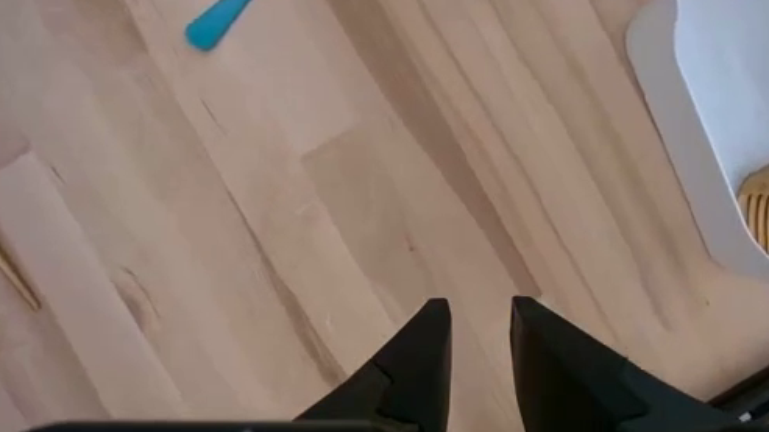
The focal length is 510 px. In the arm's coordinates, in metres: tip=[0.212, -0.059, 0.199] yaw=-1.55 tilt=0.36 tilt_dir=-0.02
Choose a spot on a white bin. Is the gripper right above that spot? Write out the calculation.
White bin: pixel (719, 36)
Going straight down, the gripper lands at: (449, 256)
Offset right in the picture ≈ 0.169 m
Offset up in the picture ≈ 0.140 m
Picture right, in the arm's axes = (cos(yaw), sin(yaw)) = (cos(-1.55), sin(-1.55)) = (0.021, -1.000)
Picture up, in the arm's axes = (-sin(yaw), cos(yaw)) = (1.000, 0.021)
Move = offset right × picture right + offset up × picture up = 0.169 × (0.021, -1.000) + 0.140 × (1.000, 0.021) = (0.144, -0.166) m
Target = tip + move = (0.212, -0.059) + (0.144, -0.166) = (0.356, -0.225) m
Distance to move = √(0.144² + (-0.166)²) = 0.220 m
Lined up (within 0.02 m)? 0.220 ≥ 0.02, so no
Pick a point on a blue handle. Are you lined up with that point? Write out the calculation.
Blue handle: pixel (208, 30)
Going straight down, the gripper lands at: (449, 256)
Offset right in the picture ≈ -0.149 m
Offset up in the picture ≈ 0.137 m
Picture right, in the arm's axes = (cos(yaw), sin(yaw)) = (cos(-1.55), sin(-1.55)) = (0.021, -1.000)
Picture up, in the arm's axes = (-sin(yaw), cos(yaw)) = (1.000, 0.021)
Move = offset right × picture right + offset up × picture up = -0.149 × (0.021, -1.000) + 0.137 × (1.000, 0.021) = (0.134, 0.152) m
Target = tip + move = (0.212, -0.059) + (0.134, 0.152) = (0.346, 0.093) m
Distance to move = √(0.134² + 0.152²) = 0.203 m
Lined up (within 0.02 m)? 0.203 ≥ 0.02, so no
